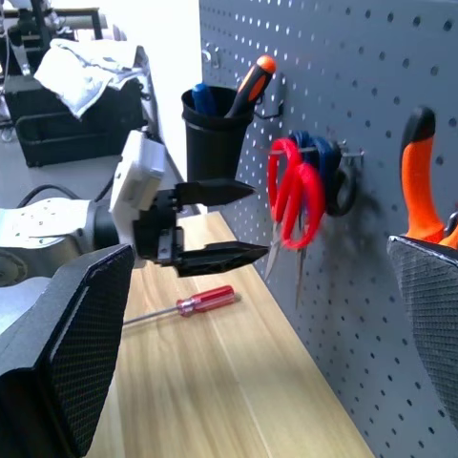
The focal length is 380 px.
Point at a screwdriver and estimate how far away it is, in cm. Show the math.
Position in the image: (256, 81)
Edges: (236, 116), (270, 56)
Size in the image = √((270 - 236)² + (116 - 56)²) = 69 px
Physical size ≈ 6.9 cm
Depth = focal length · physical size / size in the image = 380 · 6.9 / 69 = 38.0 cm
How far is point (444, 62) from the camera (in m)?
0.215
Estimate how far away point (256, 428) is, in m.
0.387
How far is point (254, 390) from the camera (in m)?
0.423
